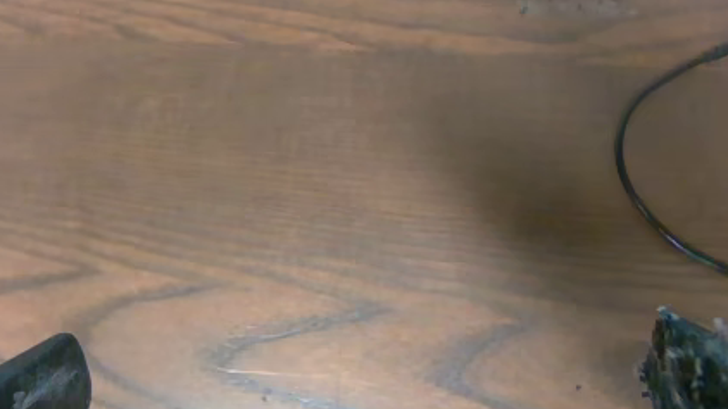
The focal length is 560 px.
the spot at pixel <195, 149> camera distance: 15.4 inches
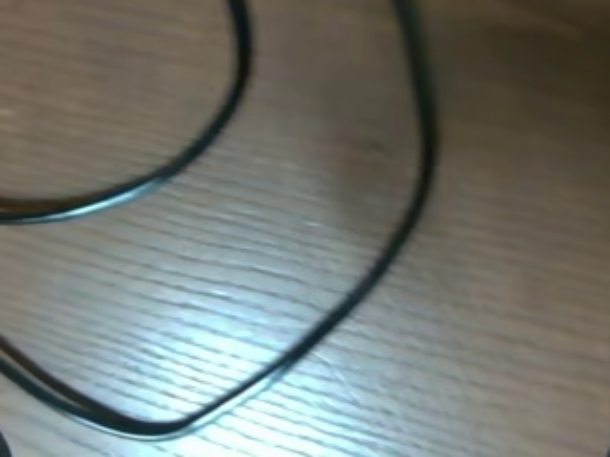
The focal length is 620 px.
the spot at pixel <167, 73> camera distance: 7.3 inches
